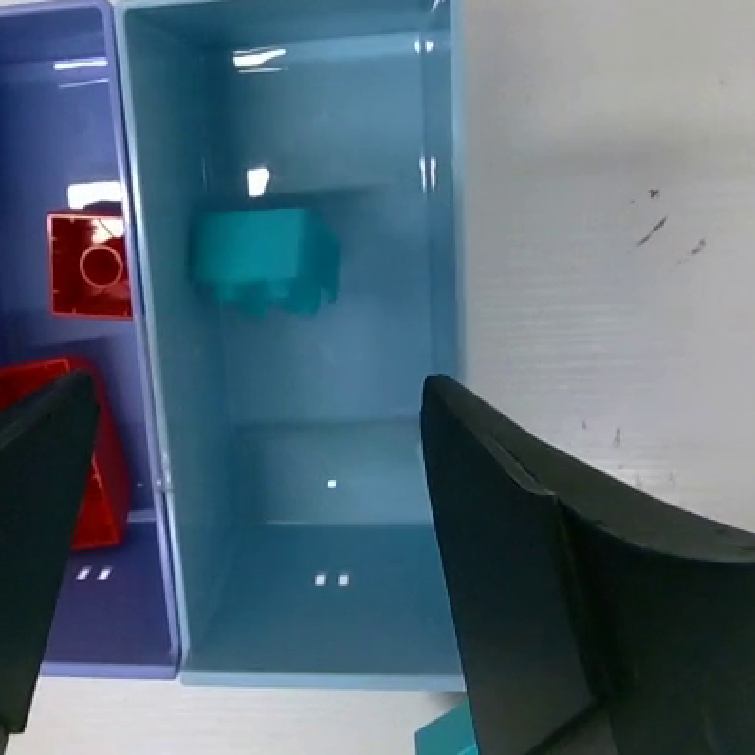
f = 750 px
Which side of the photo is the light blue bin near column 258, row 547 not on, left or right?
(a) left
(b) right
-> (b) right
Suppose a camera move to centre the teal brick near column 264, row 258 is too small. Which side of centre will the teal brick near column 264, row 258 still be on, right or left?
(a) right
(b) left
-> (b) left
If the photo were rotated a quarter turn clockwise, would the teal brick near column 264, row 258 end up nearer the top or bottom?
(a) top
(b) bottom
-> (a) top
